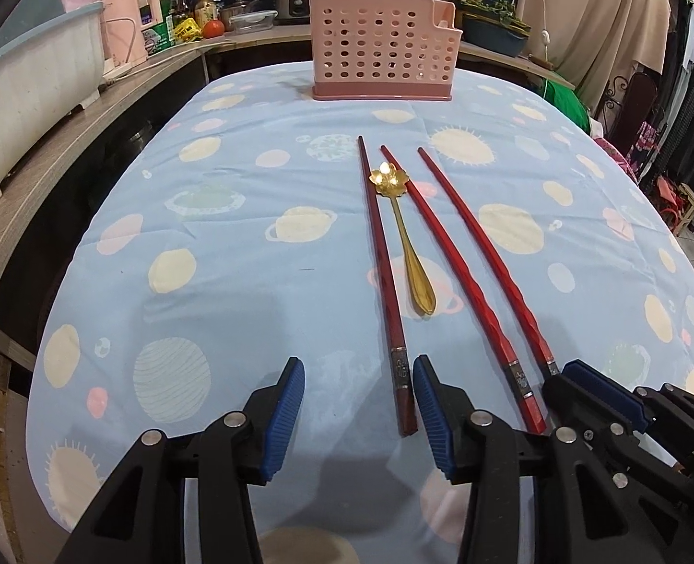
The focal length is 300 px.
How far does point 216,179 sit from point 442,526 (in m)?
0.271

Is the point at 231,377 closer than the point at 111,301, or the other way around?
the point at 231,377

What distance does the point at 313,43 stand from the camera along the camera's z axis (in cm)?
25.8

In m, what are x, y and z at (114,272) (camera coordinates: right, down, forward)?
(-0.166, -0.007, 0.162)

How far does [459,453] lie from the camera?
65 millimetres

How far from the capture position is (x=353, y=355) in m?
0.136

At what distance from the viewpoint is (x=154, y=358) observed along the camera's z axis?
13.1 cm

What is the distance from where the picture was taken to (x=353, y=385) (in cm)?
12.7

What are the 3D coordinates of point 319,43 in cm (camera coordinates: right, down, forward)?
(-3.5, -27.2, 25.5)

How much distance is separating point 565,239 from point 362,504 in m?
0.223

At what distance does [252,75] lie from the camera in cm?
41.0

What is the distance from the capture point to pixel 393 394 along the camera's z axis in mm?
124

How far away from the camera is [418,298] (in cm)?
15.0

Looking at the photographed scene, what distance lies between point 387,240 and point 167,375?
0.483 ft

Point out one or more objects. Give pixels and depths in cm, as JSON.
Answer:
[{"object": "tablecloth", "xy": [241, 242], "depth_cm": 17.5}, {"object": "gold spoon", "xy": [406, 242], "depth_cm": 17.6}, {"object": "pink rack", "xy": [380, 51], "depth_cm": 26.5}]

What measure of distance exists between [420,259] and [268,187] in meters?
0.122

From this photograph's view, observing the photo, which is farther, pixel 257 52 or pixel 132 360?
pixel 257 52

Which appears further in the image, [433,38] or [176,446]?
[433,38]
